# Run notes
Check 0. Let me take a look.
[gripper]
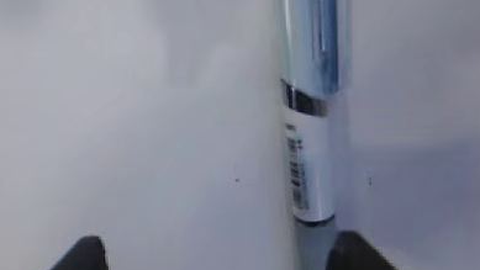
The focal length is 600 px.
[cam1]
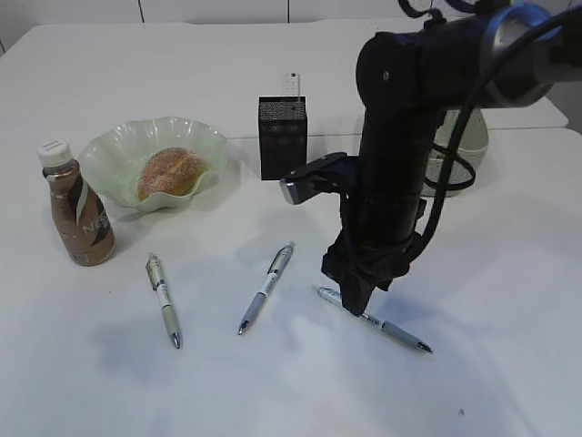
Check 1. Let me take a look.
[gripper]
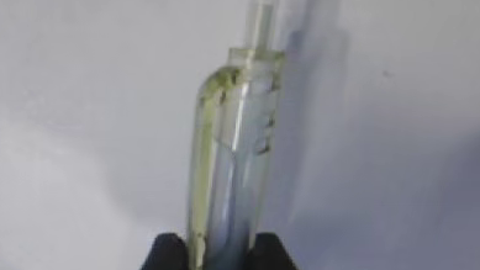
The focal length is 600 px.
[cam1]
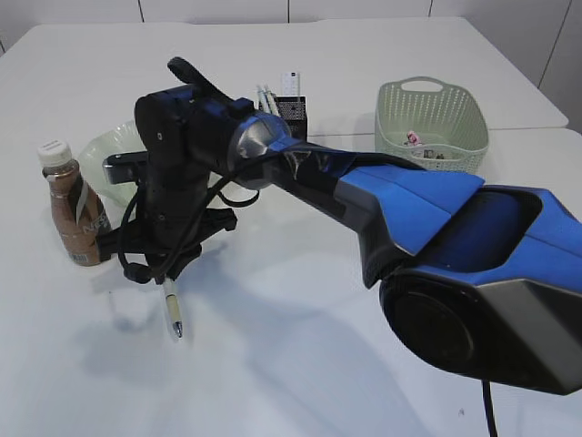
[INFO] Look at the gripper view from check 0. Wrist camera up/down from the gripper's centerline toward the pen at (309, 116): up
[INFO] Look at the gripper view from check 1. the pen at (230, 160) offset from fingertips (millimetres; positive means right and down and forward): 4, -16, 9
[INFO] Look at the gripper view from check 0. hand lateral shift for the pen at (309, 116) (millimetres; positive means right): 26
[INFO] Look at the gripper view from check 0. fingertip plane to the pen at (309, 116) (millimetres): 42
